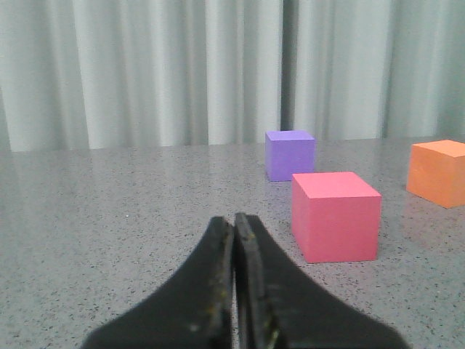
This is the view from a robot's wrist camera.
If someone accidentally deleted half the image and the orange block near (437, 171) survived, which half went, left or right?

left

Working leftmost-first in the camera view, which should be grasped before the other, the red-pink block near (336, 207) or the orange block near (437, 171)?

the red-pink block

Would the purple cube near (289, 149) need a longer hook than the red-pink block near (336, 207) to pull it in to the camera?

yes

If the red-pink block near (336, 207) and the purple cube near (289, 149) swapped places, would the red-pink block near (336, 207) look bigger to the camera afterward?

no

